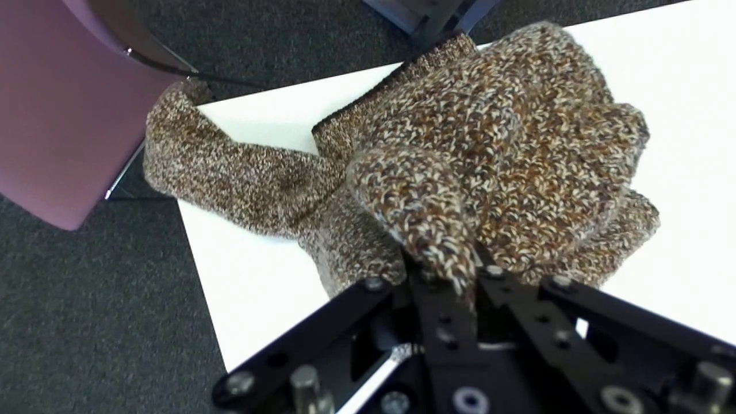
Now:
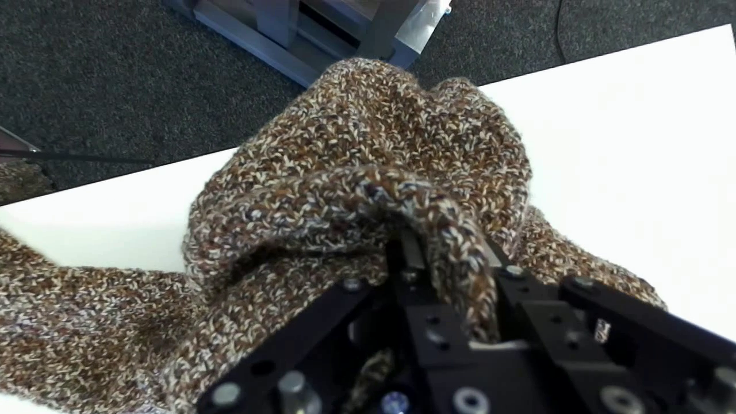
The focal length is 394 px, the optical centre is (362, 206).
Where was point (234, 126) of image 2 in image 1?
[331, 59]
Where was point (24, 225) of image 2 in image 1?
[217, 117]
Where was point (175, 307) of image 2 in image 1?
[302, 173]
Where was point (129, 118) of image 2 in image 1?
[248, 48]
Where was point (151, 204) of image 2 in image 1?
[288, 109]
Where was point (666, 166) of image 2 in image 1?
[684, 110]
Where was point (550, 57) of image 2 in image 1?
out of view
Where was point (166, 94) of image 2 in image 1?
[277, 27]
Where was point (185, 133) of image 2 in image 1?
[291, 63]
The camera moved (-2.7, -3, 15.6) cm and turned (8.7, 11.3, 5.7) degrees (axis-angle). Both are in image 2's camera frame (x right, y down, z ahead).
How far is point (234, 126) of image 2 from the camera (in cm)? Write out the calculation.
Match in image 1: (331, 59)
Lens distortion: small
With the camera's turn undone = (331, 59) rotated by (-8.7, -11.3, -5.7) degrees = (242, 127)
Disparity in x = 242 - 234 = 8 px, too small to triangulate
Estimated depth ≈ 101.8 cm
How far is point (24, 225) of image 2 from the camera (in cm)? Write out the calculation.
Match in image 1: (217, 117)
Lens distortion: small
With the camera's turn undone = (217, 117) rotated by (-8.7, -11.3, -5.7) degrees = (119, 193)
Disparity in x = 119 - 24 = 95 px
Pixels from centre = 119 - 362 = -243 px
Depth = (focal length × move right - pixels from centre × move ahead) / disparity = (394 × (-2.7) - (-243) × 15.6) / 95 = (-1063.8 - (-3790.8)) / 95 = 2727 / 95 = 28.7 cm
